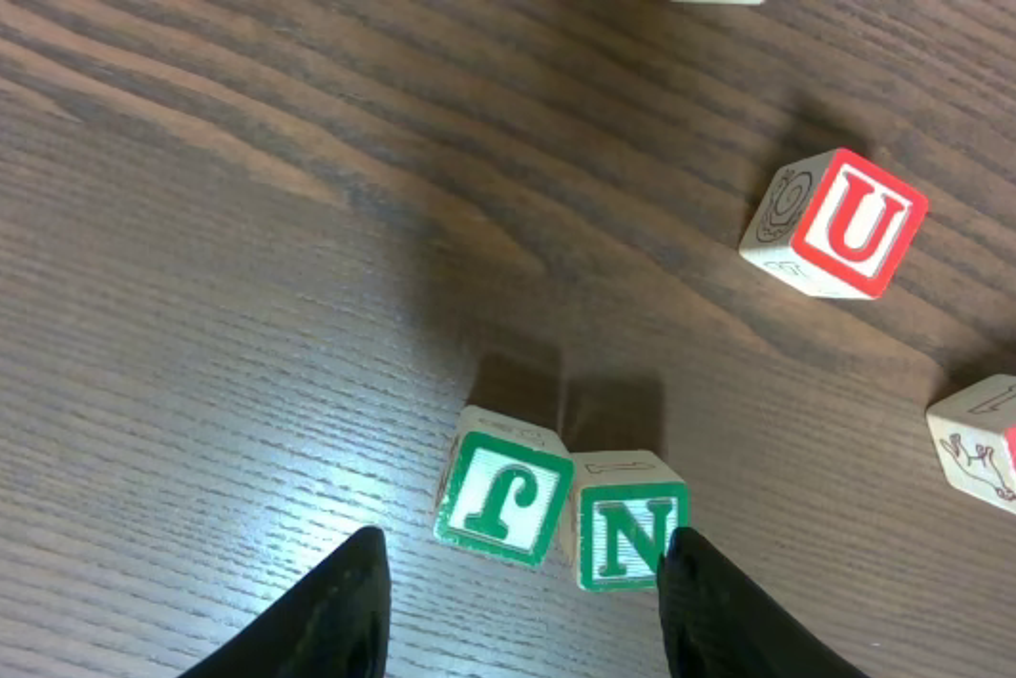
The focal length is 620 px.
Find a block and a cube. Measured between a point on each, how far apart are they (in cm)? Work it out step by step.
Block: at (841, 216), depth ≈ 16.0 cm
Cube: at (505, 486), depth ≈ 15.7 cm
Gap in the image plane ≈ 11.1 cm
Depth gap = 16.0 - 15.7 = 0.3 cm
Total distance = sqrt(gap in the image plane^2 + depth gap^2) = sqrt(11.1^2 + 0.3^2) = 11.1 cm
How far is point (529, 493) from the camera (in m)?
0.158
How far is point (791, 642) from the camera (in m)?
0.062
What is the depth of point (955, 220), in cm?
19.6
